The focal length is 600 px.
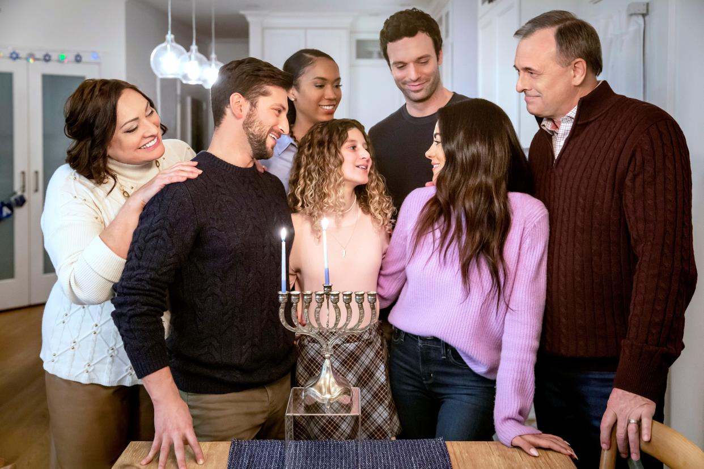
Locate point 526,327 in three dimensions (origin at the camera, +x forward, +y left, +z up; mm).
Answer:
(1514, -441, -234)

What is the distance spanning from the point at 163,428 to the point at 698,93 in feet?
6.83

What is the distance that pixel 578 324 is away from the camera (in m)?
1.59

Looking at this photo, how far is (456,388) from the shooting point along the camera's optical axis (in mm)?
1604

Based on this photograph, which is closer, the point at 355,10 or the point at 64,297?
the point at 64,297

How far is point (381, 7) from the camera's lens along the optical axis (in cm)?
745

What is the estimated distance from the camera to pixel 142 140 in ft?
5.64

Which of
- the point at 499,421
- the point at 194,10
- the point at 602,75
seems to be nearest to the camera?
the point at 499,421

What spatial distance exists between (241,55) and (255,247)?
8772 mm

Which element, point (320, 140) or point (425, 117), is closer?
point (320, 140)

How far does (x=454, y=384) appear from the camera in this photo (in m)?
1.60

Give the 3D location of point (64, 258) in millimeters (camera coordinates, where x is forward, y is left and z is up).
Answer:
(1528, 732, -60)

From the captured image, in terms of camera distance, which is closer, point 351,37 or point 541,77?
point 541,77

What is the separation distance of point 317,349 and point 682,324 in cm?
96

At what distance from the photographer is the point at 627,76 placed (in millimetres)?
2443

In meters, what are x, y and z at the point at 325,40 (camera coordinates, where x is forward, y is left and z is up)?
(8.02, 0.36, 2.59)

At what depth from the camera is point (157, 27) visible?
24.8 ft

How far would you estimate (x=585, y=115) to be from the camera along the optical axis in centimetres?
161

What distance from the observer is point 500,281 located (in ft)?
5.14

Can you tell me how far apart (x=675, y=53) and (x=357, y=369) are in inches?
63.1

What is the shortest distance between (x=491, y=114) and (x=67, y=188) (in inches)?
45.9

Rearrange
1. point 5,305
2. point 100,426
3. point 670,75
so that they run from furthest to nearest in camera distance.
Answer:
point 5,305 → point 670,75 → point 100,426

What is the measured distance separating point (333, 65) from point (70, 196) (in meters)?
1.26
